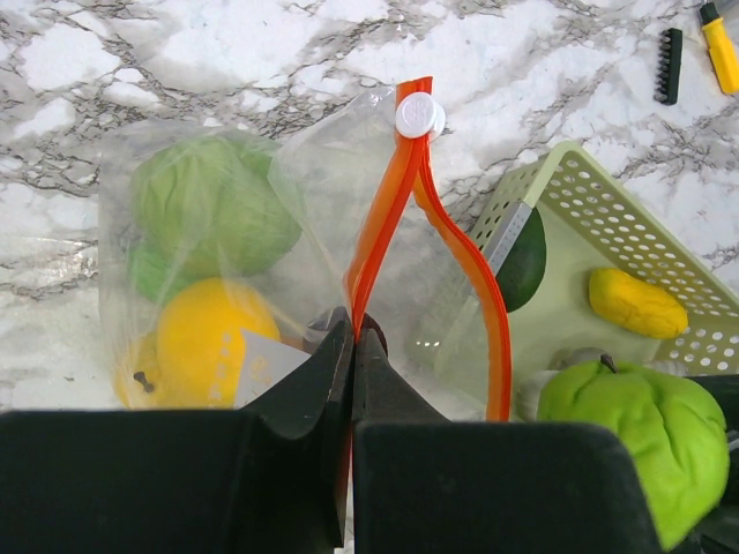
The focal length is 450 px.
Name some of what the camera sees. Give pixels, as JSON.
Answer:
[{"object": "zipper", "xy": [393, 186]}, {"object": "white slider", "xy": [416, 115]}]

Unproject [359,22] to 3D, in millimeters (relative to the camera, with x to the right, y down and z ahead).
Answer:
(-10, -213, 367)

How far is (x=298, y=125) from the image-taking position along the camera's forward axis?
355 millimetres

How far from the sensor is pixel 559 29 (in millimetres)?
431

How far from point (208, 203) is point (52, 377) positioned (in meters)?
0.164

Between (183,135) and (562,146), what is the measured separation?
0.280 meters

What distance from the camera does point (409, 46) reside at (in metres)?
0.382

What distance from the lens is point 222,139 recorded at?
322 millimetres

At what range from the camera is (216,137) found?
32.3 cm

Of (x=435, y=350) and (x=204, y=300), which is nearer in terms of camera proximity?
(x=204, y=300)

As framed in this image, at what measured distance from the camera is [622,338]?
18.48 inches

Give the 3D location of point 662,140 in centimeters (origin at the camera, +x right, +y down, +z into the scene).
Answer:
(31.2, -15.3, 48.1)

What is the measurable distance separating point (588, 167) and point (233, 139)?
271 millimetres

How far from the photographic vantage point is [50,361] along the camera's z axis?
0.309 metres

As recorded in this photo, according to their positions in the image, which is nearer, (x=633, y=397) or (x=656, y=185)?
(x=633, y=397)

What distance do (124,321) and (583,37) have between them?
0.484 meters

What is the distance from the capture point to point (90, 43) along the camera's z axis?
306 millimetres

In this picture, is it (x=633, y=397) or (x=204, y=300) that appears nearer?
(x=633, y=397)
